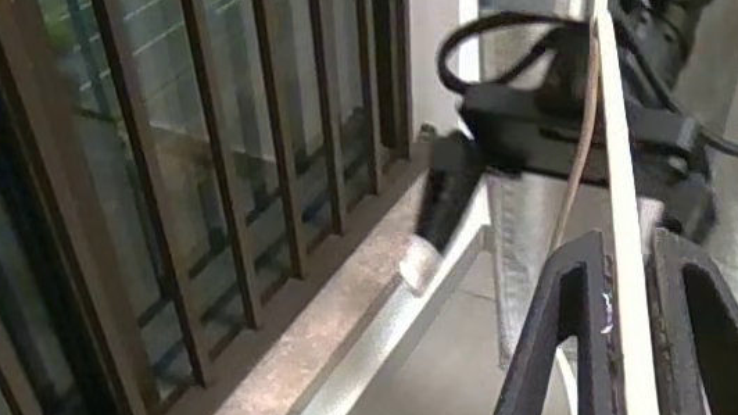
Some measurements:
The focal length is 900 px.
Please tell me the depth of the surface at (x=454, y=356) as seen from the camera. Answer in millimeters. About 1776 mm
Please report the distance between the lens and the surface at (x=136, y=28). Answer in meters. About 1.08 m
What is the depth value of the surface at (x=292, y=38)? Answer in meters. About 1.35 m
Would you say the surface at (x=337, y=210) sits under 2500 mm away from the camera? Yes
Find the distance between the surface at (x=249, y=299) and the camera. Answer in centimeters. About 138 cm
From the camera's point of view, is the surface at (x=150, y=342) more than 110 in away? No
